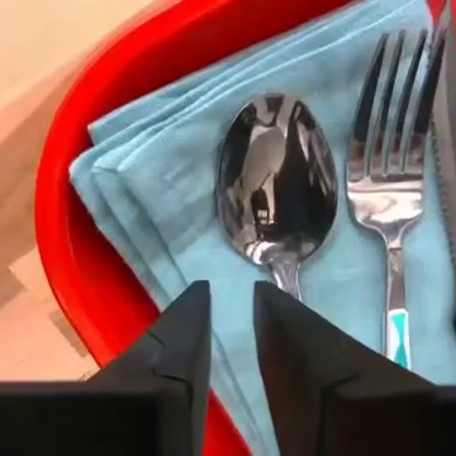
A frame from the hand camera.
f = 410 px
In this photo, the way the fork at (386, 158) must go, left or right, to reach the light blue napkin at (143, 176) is left.
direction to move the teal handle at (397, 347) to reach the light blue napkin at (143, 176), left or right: left
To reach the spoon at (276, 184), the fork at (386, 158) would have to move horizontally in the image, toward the left.
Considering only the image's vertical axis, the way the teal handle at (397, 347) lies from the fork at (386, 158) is down.
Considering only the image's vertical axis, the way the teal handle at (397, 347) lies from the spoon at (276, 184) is down.
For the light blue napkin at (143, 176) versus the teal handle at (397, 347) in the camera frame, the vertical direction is up.
